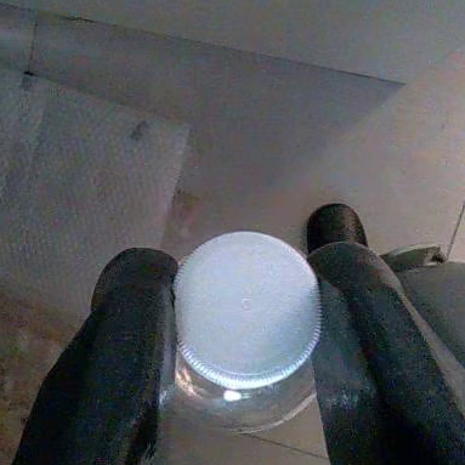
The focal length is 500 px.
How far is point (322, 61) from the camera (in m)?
0.54
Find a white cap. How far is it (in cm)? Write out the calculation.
Pixel: (247, 289)
Edges: (241, 232), (254, 388)
Size in pixels = √((254 - 241)² + (388 - 232)²) = 157 px
Real size ≈ 2.9 cm
Distance from the camera = focal length × real size / size in pixels = 500 × 2.9 / 157 = 9.2 cm
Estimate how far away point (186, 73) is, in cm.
60.3
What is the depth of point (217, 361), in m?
0.09
